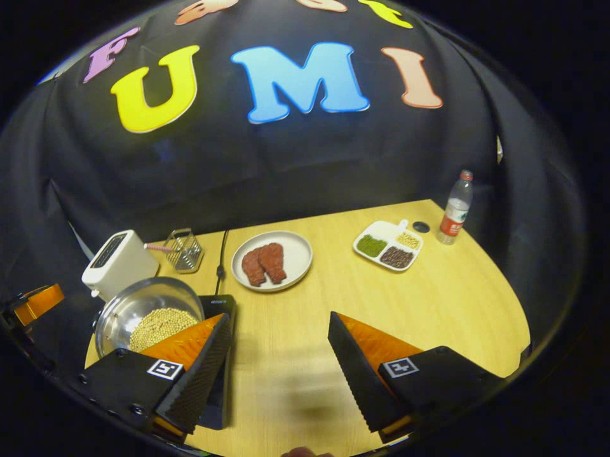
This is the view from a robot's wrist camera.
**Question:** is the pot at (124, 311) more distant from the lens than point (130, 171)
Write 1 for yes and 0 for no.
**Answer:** 0

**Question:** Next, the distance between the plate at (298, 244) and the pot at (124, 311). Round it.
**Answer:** 47 centimeters

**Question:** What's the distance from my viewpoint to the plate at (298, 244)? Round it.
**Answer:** 55 centimeters

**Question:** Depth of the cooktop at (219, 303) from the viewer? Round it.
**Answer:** 35 centimeters

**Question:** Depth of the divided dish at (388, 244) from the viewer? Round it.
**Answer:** 50 centimeters

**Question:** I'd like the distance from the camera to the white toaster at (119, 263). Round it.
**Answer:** 35 centimeters

